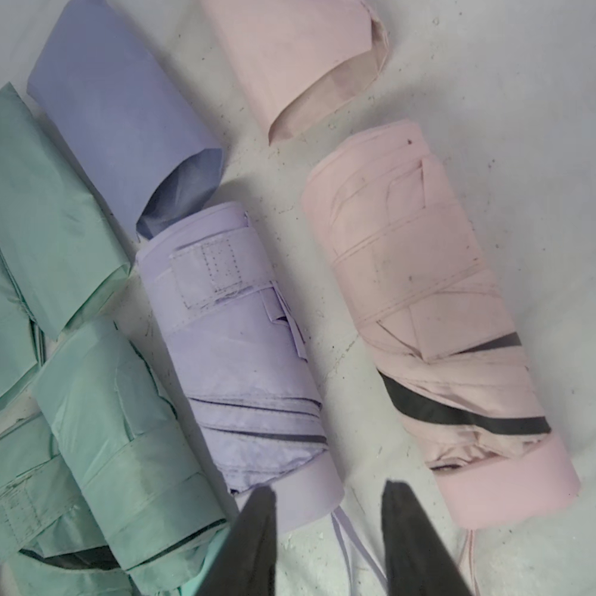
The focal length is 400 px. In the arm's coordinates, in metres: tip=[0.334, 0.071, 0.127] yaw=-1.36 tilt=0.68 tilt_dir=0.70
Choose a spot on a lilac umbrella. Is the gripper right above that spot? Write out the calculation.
Lilac umbrella: pixel (232, 348)
Where the gripper would land: (408, 418)
Offset right in the image ≈ -0.080 m
Offset up in the image ≈ 0.031 m
Image right, in the arm's axes = (cos(yaw), sin(yaw)) = (cos(-1.36), sin(-1.36)) = (0.209, -0.978)
Image up, in the arm's axes = (-sin(yaw), cos(yaw)) = (0.978, 0.209)
Move = offset right × image right + offset up × image up = -0.080 × (0.209, -0.978) + 0.031 × (0.978, 0.209) = (0.014, 0.085) m
New position = tip + move = (0.334, 0.071) + (0.014, 0.085) = (0.348, 0.156) m
Length of the move = √(0.014² + 0.085²) = 0.086 m
Lined up (within 0.02 m)? 0.086 ≥ 0.02, so no
